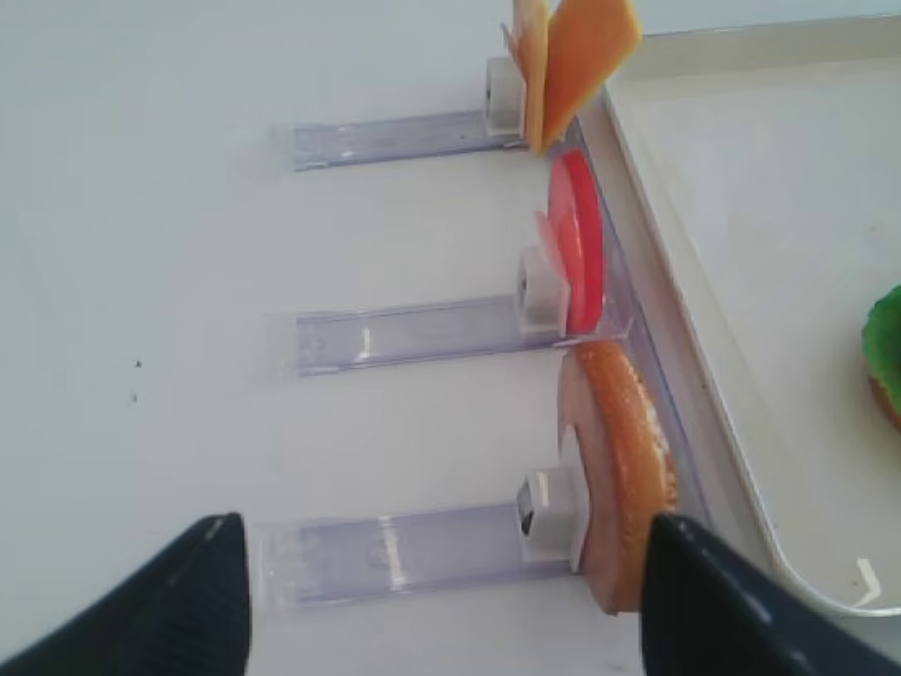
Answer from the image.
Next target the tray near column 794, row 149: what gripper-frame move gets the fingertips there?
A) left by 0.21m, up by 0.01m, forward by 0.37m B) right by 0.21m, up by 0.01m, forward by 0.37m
B
